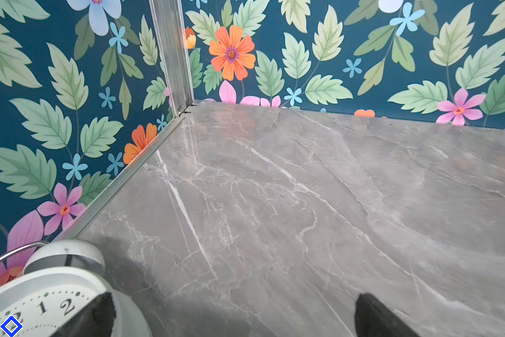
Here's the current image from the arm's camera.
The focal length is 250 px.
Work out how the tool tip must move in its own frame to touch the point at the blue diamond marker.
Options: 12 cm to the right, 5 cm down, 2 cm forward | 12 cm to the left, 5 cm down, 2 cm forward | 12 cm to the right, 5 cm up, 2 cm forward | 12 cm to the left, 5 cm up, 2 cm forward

12 cm to the left, 5 cm down, 2 cm forward

